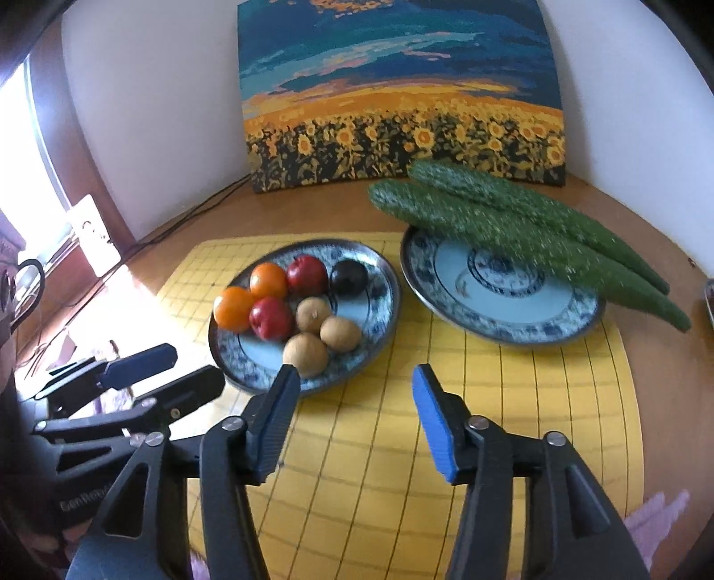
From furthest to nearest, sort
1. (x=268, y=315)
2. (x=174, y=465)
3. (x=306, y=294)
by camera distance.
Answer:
(x=306, y=294)
(x=268, y=315)
(x=174, y=465)

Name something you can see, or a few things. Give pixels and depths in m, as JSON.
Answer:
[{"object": "dark plum", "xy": [349, 277], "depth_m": 0.192}, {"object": "blue patterned plate", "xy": [379, 285], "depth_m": 0.202}, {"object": "yellow grid mat", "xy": [521, 387], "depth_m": 0.138}]

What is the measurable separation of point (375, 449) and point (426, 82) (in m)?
0.408

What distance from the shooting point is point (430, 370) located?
0.110 metres

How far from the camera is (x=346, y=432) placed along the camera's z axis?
0.464 ft

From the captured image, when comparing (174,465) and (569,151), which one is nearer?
(174,465)

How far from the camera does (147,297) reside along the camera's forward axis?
274 mm

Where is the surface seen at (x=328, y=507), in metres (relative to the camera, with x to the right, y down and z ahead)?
(-0.015, 0.108, 0.112)

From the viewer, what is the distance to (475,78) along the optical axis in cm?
25.6

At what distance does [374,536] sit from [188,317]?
0.777ft

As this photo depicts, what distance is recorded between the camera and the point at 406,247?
0.696 feet

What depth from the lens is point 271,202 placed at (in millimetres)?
375

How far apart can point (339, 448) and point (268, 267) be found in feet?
0.447

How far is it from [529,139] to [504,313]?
0.958ft

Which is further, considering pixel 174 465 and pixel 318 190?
pixel 318 190

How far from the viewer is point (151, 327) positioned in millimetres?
230

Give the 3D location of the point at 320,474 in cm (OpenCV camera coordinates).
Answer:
(-2.0, 9.4, 12.6)

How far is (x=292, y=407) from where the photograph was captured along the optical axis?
10.4 centimetres
